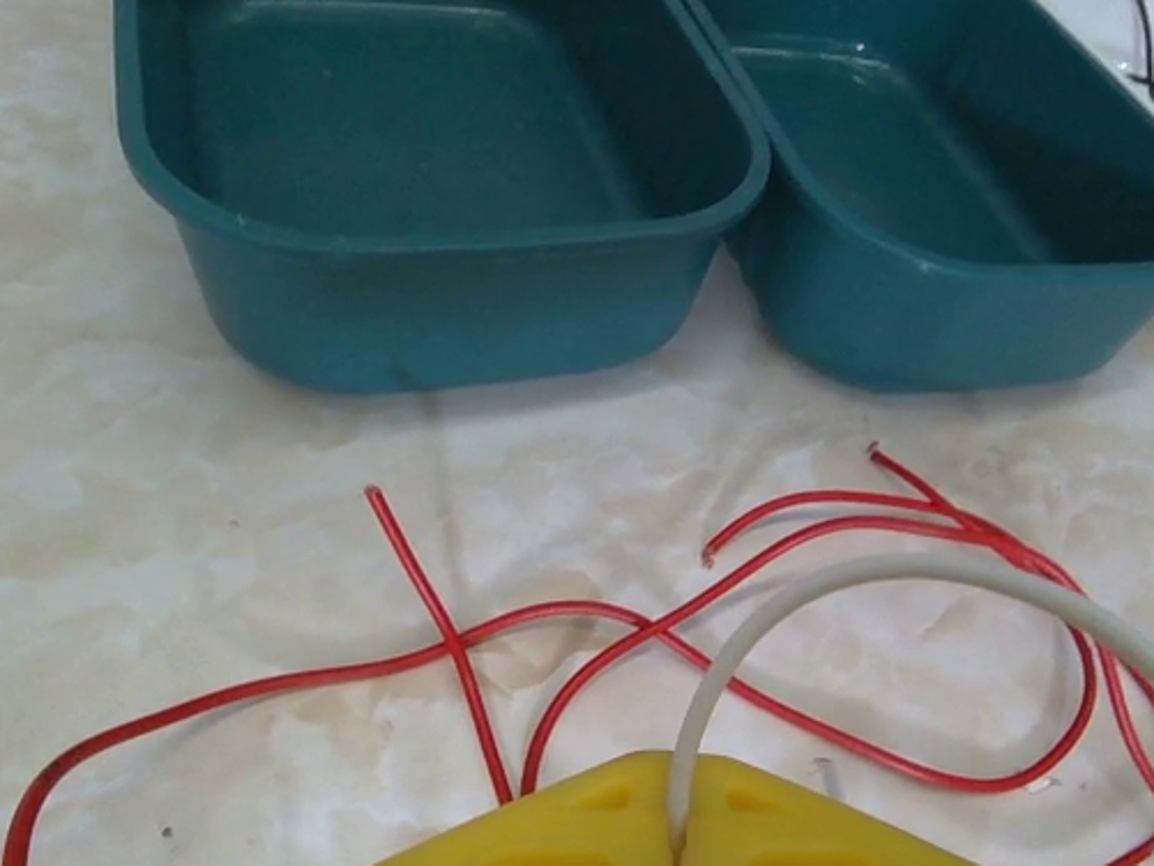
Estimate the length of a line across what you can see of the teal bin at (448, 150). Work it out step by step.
Physical size ≈ 15.8 cm
Opposite edges: (125, 150), (768, 150)
Size in the image = 768 − 125 = 643 px
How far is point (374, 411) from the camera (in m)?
0.252
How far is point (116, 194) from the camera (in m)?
0.282
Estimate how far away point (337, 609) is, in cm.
21.4
